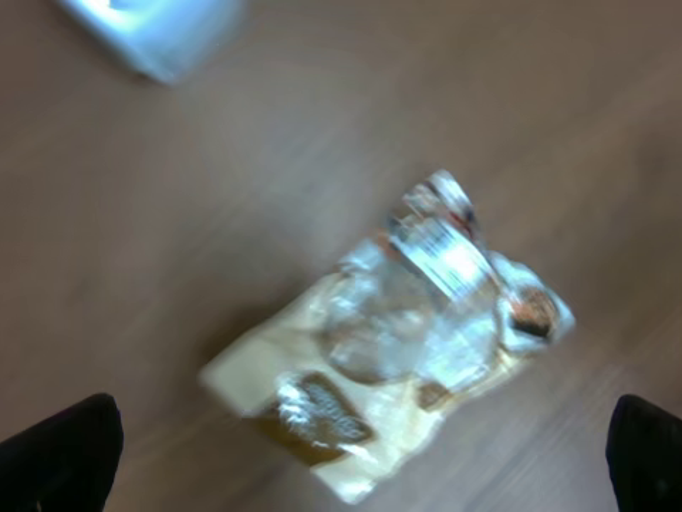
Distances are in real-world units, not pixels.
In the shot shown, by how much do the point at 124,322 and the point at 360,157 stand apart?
21.6 cm

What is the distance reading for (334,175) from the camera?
1.181 ft

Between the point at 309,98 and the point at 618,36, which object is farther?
the point at 618,36

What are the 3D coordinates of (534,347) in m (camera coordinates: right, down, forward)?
(0.152, 0.072, 0.355)

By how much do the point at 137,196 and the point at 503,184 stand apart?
0.29 meters

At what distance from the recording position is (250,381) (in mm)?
326

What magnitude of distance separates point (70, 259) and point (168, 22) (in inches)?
7.10

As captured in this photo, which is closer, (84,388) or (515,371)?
(84,388)

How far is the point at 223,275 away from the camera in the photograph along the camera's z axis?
1.153 feet

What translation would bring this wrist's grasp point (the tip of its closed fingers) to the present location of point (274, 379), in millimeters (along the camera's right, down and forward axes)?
(-48, 52, 230)

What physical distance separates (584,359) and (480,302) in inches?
4.78

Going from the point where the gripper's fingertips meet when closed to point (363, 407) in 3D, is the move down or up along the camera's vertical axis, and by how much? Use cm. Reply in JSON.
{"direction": "down", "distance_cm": 7.6}

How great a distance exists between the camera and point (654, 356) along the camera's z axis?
38.7cm

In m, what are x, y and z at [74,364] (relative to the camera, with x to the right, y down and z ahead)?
(-0.194, 0.079, 0.341)

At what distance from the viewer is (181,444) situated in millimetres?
347

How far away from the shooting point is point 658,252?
15.28 inches

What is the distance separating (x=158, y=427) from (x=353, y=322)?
6.48 inches

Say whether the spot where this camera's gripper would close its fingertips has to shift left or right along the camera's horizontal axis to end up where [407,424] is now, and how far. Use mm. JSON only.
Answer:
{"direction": "right", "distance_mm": 47}

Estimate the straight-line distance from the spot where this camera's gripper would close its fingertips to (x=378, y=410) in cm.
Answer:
25.5

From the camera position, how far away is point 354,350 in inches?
13.40

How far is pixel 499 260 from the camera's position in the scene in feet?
1.15

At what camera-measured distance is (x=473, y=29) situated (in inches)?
14.65

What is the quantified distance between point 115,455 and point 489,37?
1.289 ft

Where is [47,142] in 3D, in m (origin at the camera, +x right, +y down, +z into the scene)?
(-0.213, -0.082, 0.340)

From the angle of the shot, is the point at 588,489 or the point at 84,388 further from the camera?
the point at 588,489
